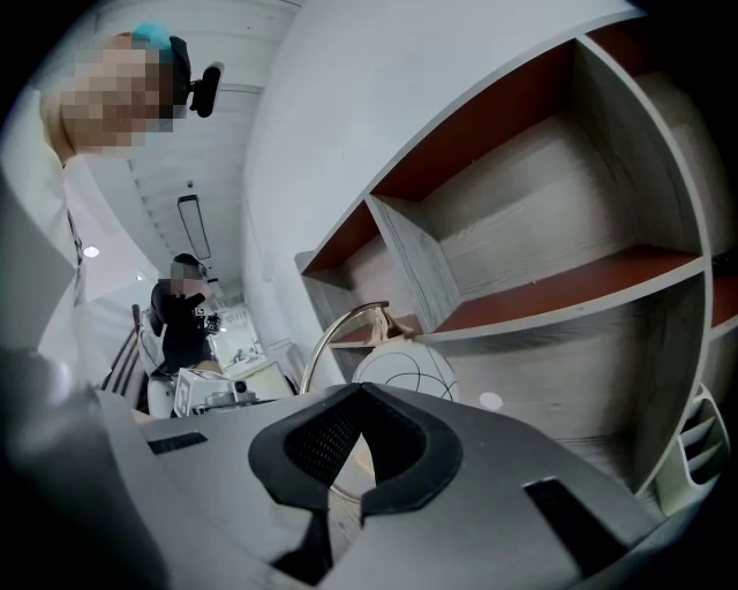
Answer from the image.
Does pixel column 416, row 205 lie beyond 200mm of the camera? Answer yes or no.
Answer: yes
Does pixel column 399, row 158 lie beyond 300mm of the camera? Answer yes or no.
Answer: no
Does pixel column 447, row 307 lie beyond 200mm of the camera? Answer yes or no.
Answer: yes
Does pixel column 283, row 194 lie beyond 400mm of the camera? Answer yes or no.
Answer: yes
Does pixel column 435, row 173 lie beyond 520mm of the camera? Answer yes or no.
Answer: no
Does pixel column 309, row 205 lie beyond 300mm of the camera? Answer yes or no.
Answer: yes
Quick sanity check: pixel column 514, row 244 more than 97mm out from the camera? Answer yes or no.
Answer: yes
So how far is pixel column 283, row 194 from pixel column 447, row 307 in millimetres? No need to be exact.
Answer: 881
